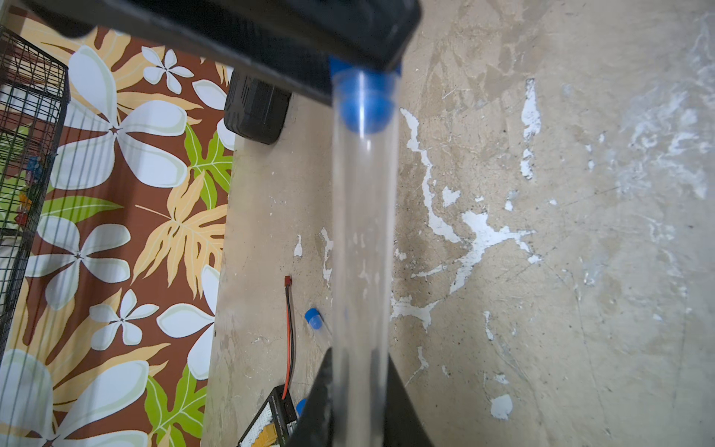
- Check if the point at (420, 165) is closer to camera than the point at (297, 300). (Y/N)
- Y
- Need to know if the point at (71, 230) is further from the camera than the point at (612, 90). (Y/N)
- Y
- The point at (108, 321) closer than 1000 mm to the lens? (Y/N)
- Y
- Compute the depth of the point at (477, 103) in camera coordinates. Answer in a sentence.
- The photo places the point at (477, 103) at a depth of 204 mm.
